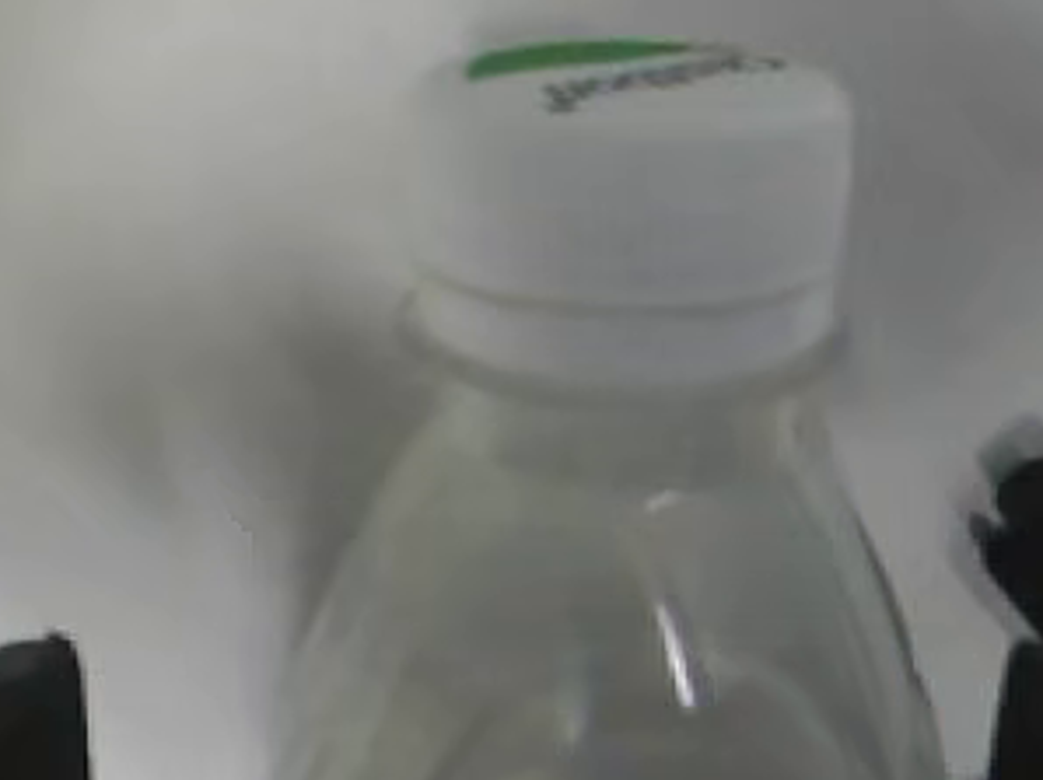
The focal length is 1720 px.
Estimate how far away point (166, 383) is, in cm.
15.8
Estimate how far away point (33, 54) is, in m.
0.147
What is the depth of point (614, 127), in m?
0.149
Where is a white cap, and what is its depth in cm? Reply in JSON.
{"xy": [624, 204], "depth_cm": 15.2}
